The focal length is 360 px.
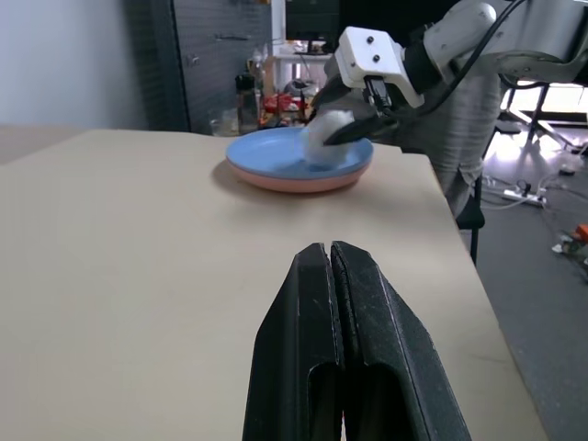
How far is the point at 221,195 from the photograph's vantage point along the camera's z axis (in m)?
0.414

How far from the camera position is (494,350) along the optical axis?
23.1cm

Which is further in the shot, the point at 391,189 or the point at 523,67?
the point at 391,189

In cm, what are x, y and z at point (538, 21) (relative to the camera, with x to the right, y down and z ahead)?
(19.5, -16.1, 28.5)

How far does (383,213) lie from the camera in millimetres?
384

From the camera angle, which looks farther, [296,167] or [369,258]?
[296,167]

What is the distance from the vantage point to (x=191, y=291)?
27.0 centimetres

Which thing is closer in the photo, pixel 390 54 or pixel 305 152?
pixel 390 54

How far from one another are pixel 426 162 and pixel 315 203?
0.236 meters

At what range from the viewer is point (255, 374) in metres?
0.063

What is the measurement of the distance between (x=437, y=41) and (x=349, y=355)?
35.2 centimetres

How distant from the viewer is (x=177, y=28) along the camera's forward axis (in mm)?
961

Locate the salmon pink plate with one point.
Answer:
(296, 182)

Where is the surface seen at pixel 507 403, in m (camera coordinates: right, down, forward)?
(0.118, 0.100, 0.199)

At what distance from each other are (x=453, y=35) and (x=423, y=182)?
182mm

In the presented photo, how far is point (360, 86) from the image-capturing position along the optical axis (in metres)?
0.334

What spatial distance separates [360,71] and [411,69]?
58 mm

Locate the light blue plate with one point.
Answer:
[276, 156]

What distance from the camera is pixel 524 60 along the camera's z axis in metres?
0.307
